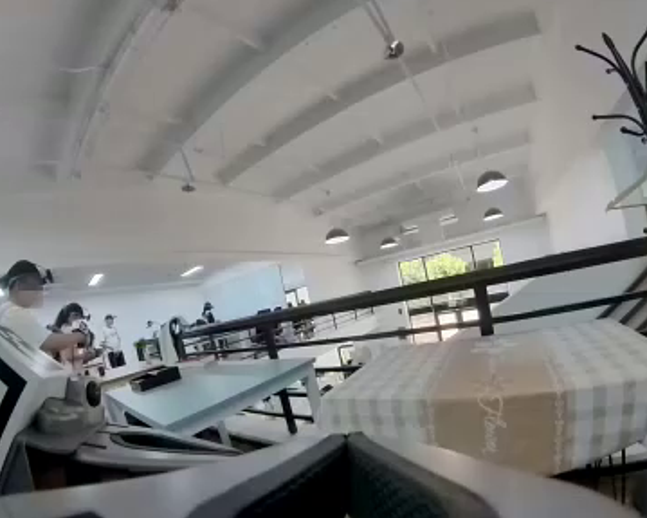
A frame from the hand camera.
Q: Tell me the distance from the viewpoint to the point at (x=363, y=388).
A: 771 millimetres
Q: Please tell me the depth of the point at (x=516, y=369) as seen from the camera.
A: 592 millimetres
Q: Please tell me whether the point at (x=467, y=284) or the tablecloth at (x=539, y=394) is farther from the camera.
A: the point at (x=467, y=284)
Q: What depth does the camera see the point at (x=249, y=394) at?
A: 973 millimetres
